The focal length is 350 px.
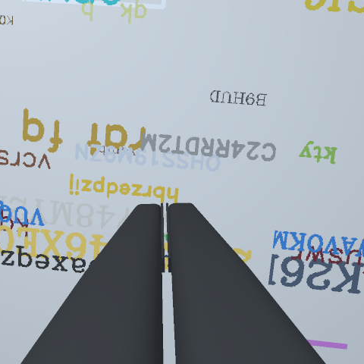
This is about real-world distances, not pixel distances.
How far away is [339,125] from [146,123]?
8.2 cm

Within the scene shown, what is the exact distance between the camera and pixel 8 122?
0.15 meters

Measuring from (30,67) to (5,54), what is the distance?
13mm

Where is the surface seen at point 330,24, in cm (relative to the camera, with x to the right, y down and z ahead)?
(6.0, -6.4, 14.7)

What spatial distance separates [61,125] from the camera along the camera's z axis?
153 mm

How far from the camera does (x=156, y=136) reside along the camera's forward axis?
153 millimetres

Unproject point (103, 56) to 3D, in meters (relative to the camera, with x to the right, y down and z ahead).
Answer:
(-0.034, -0.054, 0.149)

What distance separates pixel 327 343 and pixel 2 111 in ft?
0.59

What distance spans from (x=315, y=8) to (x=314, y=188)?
2.90 inches

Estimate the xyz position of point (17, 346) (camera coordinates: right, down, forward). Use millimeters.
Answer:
(-79, 79, 166)

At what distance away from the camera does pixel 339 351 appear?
16.4cm

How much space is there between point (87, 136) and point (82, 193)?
2.6 centimetres

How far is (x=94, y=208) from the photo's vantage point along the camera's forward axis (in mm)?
157

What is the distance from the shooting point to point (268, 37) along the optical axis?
148 millimetres

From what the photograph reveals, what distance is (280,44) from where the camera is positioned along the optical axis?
0.487ft

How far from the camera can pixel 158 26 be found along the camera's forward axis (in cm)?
14.8

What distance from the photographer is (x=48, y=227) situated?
15.9 cm
